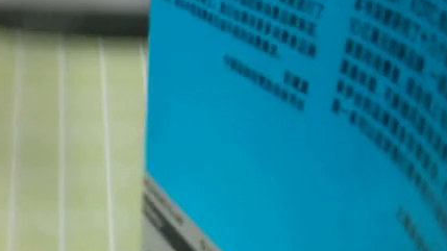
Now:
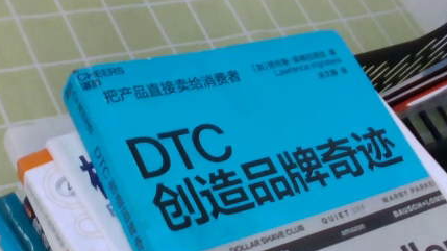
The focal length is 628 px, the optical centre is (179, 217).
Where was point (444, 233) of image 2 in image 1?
out of view
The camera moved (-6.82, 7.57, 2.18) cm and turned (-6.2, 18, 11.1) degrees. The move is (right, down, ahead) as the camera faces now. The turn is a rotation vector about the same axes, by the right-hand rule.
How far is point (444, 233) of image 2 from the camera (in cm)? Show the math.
In image 1: out of view, so can't triangulate
Depth ~ 33.5 cm
